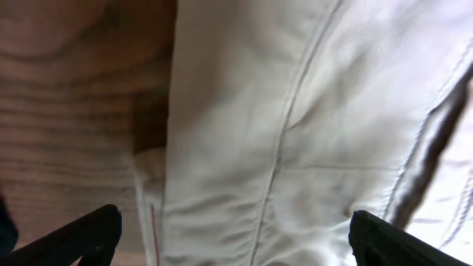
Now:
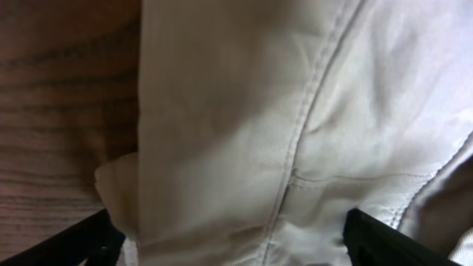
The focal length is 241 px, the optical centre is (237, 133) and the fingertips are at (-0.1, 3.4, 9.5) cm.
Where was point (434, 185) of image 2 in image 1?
[407, 180]
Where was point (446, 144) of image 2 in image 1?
[404, 139]
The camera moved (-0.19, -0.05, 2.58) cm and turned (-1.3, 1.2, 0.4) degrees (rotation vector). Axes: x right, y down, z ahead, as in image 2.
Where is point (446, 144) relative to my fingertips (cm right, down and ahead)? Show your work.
In image 1: (404, 139)
Lens distortion: small
Without the rotation = (404, 139) rotated by (1.3, -1.2, -0.4) degrees = (397, 132)
Parallax in x = 397 - 446 = -49 px
Pixels from centre = 397 - 237 = 160 px
Depth = (focal length · move right - pixels from centre · move ahead) / parallax = (241 · (-0.19) - 160 · 2.58) / (-49) = (-45.79 - 412.8) / (-49) = -458.59 / (-49) = 9.4 cm
Right of the camera ≈ 8.3 cm
Down from the camera ≈ 0.4 cm
Offset = (right, down, depth) - fingertips = (8.3, 0.4, 9.4) - (-0.1, 3.4, 9.5) = (8.4, -3.0, -0.1) cm
Would the fingertips close on that exact spot? no
